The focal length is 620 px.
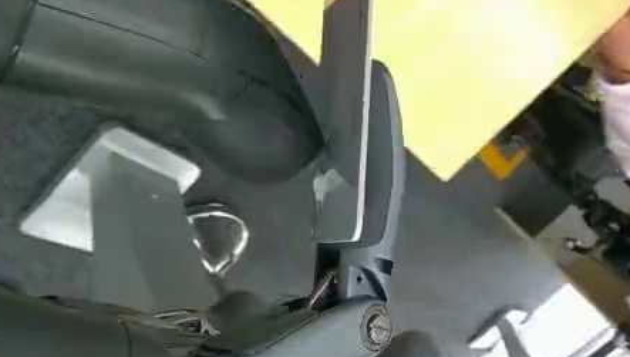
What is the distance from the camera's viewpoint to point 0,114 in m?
1.135

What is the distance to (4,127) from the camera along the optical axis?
115.3 cm

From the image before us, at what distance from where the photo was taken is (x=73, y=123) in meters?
1.226

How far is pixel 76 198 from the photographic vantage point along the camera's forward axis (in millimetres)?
1307

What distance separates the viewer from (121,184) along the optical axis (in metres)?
1.250

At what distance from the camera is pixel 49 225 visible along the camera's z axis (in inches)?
52.37

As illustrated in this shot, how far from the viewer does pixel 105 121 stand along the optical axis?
4.125ft
